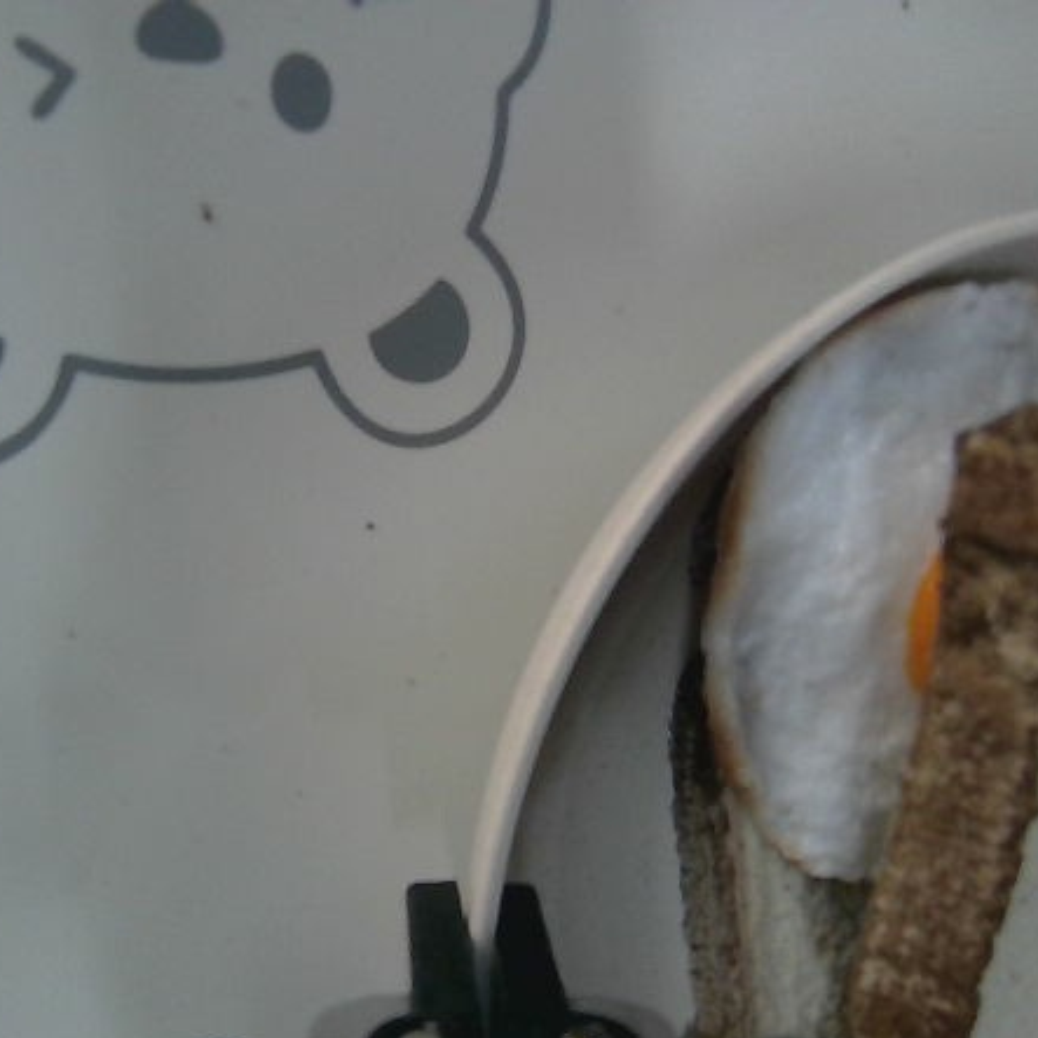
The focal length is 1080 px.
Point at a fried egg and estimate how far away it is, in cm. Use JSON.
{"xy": [816, 622], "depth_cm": 16.4}
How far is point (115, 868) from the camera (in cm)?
16.7
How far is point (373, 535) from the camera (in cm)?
17.3
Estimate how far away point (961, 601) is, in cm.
15.2
